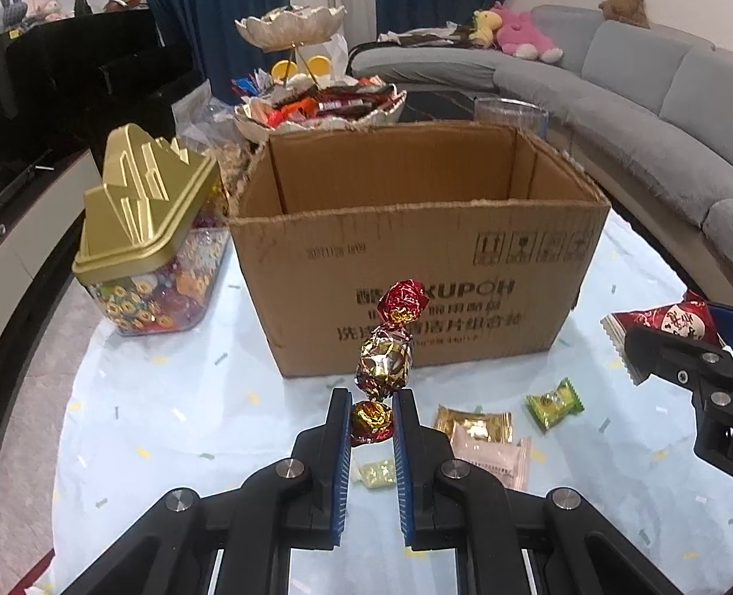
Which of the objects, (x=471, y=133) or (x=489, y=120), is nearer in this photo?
(x=471, y=133)

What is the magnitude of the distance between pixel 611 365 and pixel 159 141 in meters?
0.51

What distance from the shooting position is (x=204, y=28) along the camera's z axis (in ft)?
5.91

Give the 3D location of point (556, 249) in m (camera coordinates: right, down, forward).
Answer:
(0.120, -0.031, 0.206)

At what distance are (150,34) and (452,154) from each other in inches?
111.81

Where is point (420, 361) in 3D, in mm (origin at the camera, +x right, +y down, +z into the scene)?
(42, 50, 281)

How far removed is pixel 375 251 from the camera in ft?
0.66

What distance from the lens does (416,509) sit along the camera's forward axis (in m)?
0.07

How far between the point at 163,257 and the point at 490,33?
2628mm

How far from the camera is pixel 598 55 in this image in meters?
1.39

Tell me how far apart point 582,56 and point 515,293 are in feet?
7.40

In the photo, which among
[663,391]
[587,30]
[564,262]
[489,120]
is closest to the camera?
[564,262]

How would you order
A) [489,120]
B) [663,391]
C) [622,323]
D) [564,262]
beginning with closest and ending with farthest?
1. [622,323]
2. [564,262]
3. [663,391]
4. [489,120]

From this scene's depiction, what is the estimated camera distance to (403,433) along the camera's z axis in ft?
0.30

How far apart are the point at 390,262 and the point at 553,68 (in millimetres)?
2218

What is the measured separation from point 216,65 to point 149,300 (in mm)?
2495

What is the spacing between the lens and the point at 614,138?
87.7 centimetres

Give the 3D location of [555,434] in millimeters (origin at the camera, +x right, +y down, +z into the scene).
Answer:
(144, 104, 236)

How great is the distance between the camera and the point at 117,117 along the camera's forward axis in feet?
4.33

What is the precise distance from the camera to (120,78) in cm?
117.0

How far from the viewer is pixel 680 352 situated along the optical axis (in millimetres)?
98

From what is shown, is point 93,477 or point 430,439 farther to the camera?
point 93,477

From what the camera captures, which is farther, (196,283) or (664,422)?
(196,283)
